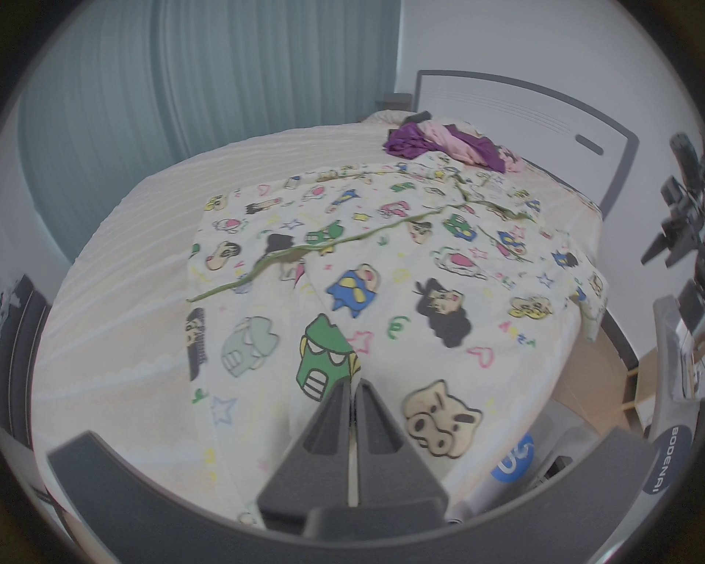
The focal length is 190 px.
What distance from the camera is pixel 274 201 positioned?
0.907 ft

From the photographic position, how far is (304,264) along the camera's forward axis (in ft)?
0.578

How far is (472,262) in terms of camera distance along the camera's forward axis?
0.609 ft

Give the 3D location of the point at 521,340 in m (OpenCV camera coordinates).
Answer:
(0.142, 0.049, 0.123)

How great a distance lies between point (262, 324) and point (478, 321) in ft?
0.569

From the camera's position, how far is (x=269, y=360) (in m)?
0.120

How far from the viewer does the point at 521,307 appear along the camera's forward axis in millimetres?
143

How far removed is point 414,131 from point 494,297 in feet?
1.808

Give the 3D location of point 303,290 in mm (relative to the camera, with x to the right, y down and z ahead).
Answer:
(-40, 7, 158)

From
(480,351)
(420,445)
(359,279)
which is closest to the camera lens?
(420,445)

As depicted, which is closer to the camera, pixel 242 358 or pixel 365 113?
pixel 242 358

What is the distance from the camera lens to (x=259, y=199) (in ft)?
0.928

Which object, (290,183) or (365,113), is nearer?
(290,183)

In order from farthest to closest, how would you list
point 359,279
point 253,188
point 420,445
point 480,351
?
point 253,188 → point 359,279 → point 480,351 → point 420,445

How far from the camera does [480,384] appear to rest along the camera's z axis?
0.105 meters

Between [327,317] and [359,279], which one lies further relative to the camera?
[359,279]

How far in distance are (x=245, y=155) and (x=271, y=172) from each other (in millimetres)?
314

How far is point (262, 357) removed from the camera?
4.76 inches

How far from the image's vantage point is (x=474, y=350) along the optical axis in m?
0.121

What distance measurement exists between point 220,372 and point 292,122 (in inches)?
64.88

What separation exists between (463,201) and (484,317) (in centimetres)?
23.1

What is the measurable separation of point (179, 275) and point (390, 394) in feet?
0.827

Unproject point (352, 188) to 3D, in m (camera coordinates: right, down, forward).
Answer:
(0.002, -0.150, 0.287)
